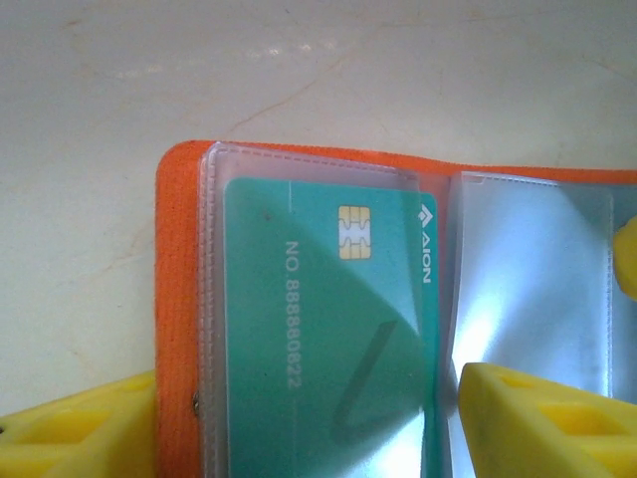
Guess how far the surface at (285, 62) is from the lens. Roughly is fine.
10 centimeters from the camera.
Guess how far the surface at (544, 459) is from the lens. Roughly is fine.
6 centimeters from the camera.
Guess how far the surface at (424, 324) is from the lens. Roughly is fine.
9 centimeters from the camera.
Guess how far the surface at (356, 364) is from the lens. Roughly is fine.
8 centimeters from the camera.
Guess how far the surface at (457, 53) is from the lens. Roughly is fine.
11 centimeters from the camera.
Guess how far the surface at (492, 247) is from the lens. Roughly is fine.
10 centimeters from the camera.
